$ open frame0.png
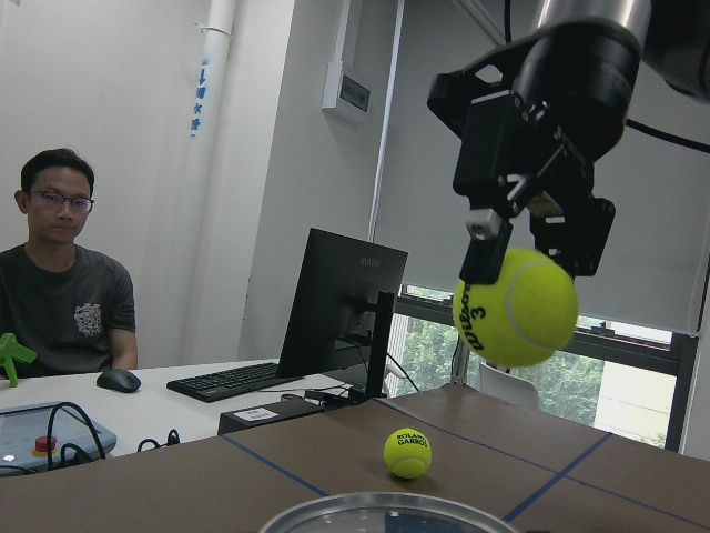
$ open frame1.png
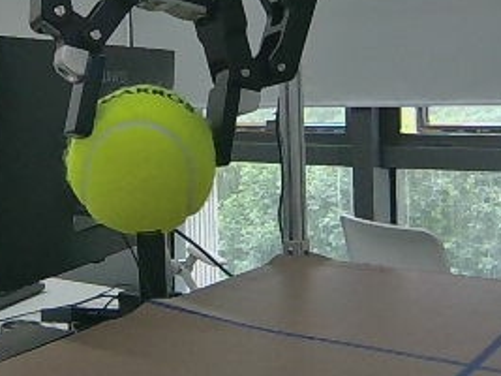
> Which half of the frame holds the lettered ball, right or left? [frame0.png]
right
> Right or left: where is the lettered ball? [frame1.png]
left
